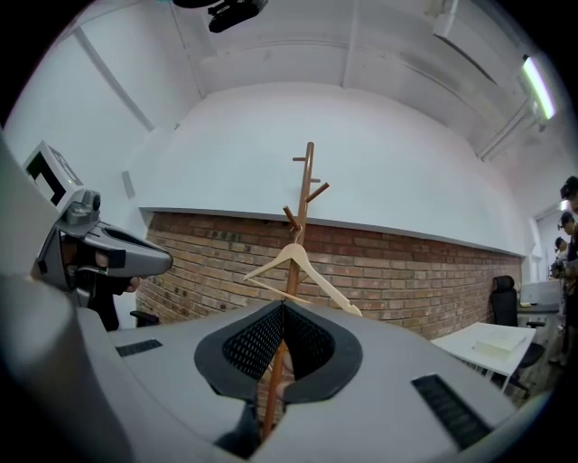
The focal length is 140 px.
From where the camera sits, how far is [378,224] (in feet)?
1.974

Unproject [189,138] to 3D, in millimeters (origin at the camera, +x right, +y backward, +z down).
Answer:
(-903, -934, -827)

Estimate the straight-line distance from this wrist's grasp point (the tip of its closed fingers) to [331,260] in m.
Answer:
0.661

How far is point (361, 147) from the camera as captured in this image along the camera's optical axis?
0.730 meters

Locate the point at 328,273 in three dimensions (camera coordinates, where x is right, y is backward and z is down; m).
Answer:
(0.210, -0.694, 0.232)

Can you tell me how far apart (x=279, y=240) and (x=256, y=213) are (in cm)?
20.4

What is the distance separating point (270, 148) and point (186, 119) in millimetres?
1324

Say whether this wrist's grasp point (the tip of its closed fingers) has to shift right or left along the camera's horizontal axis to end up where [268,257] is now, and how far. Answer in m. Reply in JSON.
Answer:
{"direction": "left", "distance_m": 0.106}

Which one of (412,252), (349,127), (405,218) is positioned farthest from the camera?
(349,127)

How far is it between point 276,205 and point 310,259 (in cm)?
33.3

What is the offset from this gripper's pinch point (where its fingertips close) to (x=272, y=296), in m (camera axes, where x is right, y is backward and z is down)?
(-0.081, -0.571, 0.297)

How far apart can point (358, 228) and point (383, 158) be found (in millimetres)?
496

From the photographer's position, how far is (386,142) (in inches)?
29.02

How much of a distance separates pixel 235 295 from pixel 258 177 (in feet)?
2.181

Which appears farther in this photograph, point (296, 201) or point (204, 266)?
point (204, 266)

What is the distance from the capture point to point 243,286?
0.701m

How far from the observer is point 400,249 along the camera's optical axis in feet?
2.276

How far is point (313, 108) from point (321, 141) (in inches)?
17.13

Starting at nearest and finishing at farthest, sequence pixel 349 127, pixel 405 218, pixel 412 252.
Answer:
1. pixel 405 218
2. pixel 412 252
3. pixel 349 127

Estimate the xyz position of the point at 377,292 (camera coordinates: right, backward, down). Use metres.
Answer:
(0.489, -0.641, 0.347)

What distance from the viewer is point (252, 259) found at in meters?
0.748

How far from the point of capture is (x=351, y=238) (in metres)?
0.737

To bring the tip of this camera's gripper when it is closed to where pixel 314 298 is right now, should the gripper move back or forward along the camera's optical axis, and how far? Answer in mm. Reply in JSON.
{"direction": "forward", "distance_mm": 553}

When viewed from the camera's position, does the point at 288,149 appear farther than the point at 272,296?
Yes

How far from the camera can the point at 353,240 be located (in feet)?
2.403

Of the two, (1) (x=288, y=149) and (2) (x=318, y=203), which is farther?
(1) (x=288, y=149)

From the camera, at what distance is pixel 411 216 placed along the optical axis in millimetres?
596
